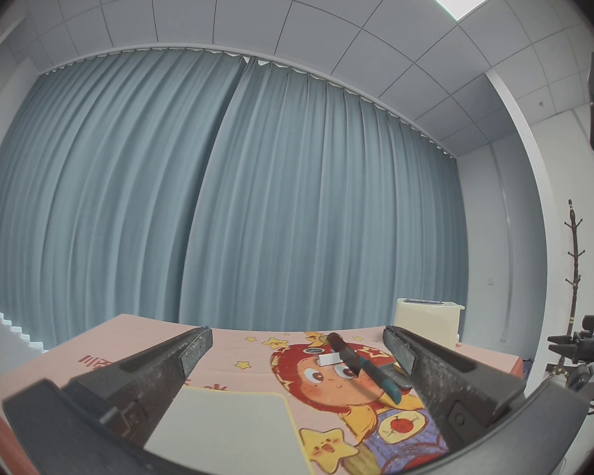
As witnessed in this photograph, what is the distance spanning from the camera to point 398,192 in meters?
1.607

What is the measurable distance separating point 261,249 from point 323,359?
2.646 feet

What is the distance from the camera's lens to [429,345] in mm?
59

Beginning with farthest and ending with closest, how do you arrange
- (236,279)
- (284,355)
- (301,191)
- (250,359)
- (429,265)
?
1. (429,265)
2. (301,191)
3. (236,279)
4. (284,355)
5. (250,359)

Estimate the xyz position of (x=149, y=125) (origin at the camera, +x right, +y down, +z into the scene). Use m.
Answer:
(-1.031, -0.801, 0.945)

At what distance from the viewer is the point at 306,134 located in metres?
1.347

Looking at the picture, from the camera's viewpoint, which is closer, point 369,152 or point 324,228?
point 324,228

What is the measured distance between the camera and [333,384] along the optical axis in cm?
31.6

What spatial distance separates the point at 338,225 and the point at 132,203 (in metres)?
1.402

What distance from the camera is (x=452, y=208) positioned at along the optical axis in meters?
1.946

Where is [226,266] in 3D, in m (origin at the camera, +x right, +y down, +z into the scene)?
(-0.422, 0.171, 1.039)

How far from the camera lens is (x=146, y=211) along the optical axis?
91.0cm

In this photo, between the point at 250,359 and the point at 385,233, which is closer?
the point at 250,359

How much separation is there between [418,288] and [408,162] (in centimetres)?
132.3

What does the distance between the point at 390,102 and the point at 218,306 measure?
258.3cm

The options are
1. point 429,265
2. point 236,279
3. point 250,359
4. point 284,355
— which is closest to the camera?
point 250,359

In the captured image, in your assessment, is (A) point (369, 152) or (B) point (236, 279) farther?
(A) point (369, 152)

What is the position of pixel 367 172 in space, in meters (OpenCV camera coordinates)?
(0.622, -0.567, 1.505)

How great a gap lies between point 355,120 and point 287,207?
1192mm

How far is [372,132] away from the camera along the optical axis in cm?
162.4

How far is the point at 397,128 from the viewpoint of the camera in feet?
5.873

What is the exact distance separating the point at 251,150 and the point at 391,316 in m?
1.736

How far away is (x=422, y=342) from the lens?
0.207 feet
